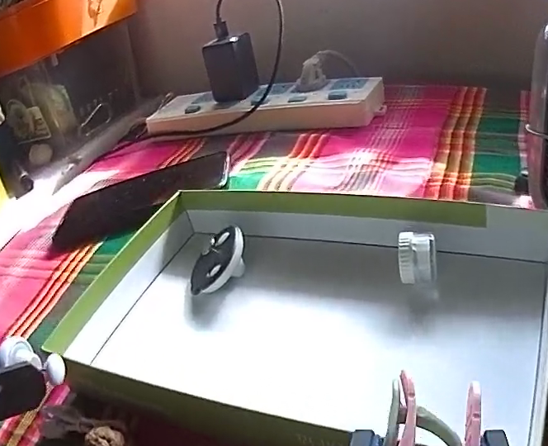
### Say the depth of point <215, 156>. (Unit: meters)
Point <215, 156> sits about 0.449 m away.

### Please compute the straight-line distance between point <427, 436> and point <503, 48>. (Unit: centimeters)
Roughly 51.6 cm.

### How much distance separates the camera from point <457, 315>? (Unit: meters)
Estimated at 0.235 m.

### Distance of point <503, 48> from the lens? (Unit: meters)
Estimated at 0.510 m.

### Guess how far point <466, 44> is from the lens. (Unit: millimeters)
Looks like 528 mm.

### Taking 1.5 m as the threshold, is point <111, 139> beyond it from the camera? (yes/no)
No.

